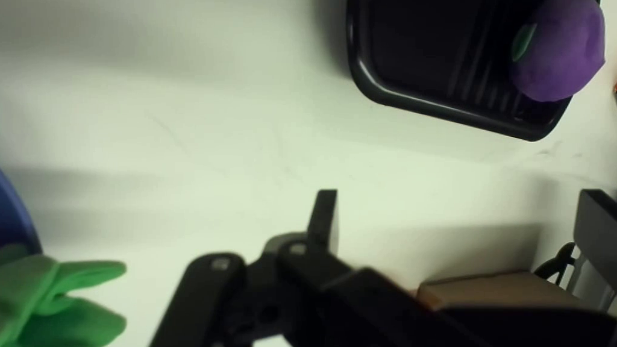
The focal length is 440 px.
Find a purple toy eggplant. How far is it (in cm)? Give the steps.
Pixel: (557, 47)
Edge pixels: (511, 47), (604, 47)
Size in pixels = 604 − 511 = 93 px
Physical size ≈ 6.7 cm
Distance from the camera = focal length × physical size / size in pixels = 440 × 6.7 / 93 = 31.7 cm
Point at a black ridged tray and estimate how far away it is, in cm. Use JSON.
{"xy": [417, 93], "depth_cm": 28.1}
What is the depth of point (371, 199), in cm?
31.9
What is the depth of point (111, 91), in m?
0.20
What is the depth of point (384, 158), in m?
0.32
